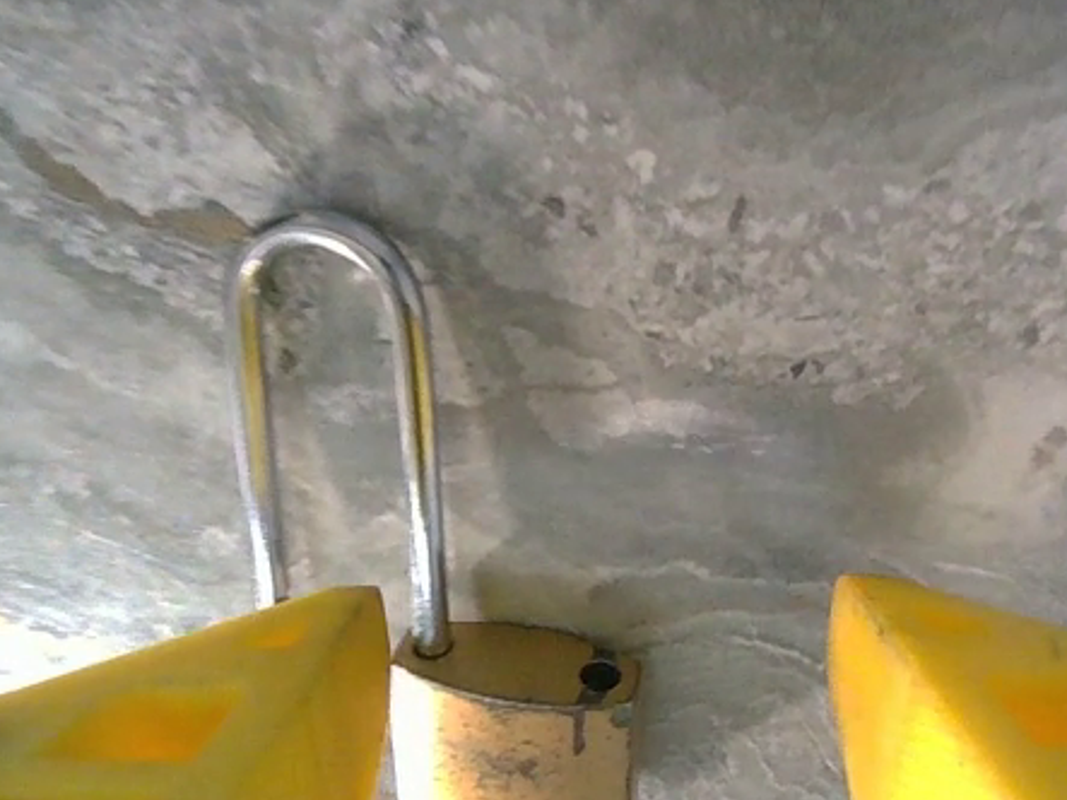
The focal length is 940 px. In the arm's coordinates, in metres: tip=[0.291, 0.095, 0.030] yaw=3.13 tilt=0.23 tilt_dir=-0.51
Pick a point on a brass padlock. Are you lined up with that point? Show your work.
Brass padlock: at (514, 738)
Where the gripper would land: (639, 528)
Error right in the picture ≈ -0.013 m
Error up in the picture ≈ -0.022 m
Picture right, in the arm's axes = (cos(yaw), sin(yaw)) = (cos(3.13), sin(3.13)) = (-1.000, 0.012)
Picture up, in the arm's axes = (-sin(yaw), cos(yaw)) = (-0.012, -1.000)
Move = error right × picture right + error up × picture up = -0.013 × (-1.000, 0.012) + (-0.022) × (-0.012, -1.000) = (0.013, 0.022) m
Target = tip + move = (0.291, 0.095) + (0.013, 0.022) = (0.304, 0.117) m
Distance to move = √(0.013² + 0.022²) = 0.026 m
Lined up (within 0.02 m)? 0.026 ≥ 0.02, so no
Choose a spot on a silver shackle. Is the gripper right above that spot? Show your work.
Silver shackle: at (420, 434)
Where the gripper would land: (639, 528)
Error right in the picture ≈ -0.026 m
Error up in the picture ≈ 0.011 m
Picture right, in the arm's axes = (cos(yaw), sin(yaw)) = (cos(3.13), sin(3.13)) = (-1.000, 0.012)
Picture up, in the arm's axes = (-sin(yaw), cos(yaw)) = (-0.012, -1.000)
Move = error right × picture right + error up × picture up = -0.026 × (-1.000, 0.012) + 0.011 × (-0.012, -1.000) = (0.026, -0.011) m
Target = tip + move = (0.291, 0.095) + (0.026, -0.011) = (0.317, 0.084) m
Distance to move = √(0.026² + (-0.011)²) = 0.028 m
Lined up (within 0.02 m)? 0.028 ≥ 0.02, so no
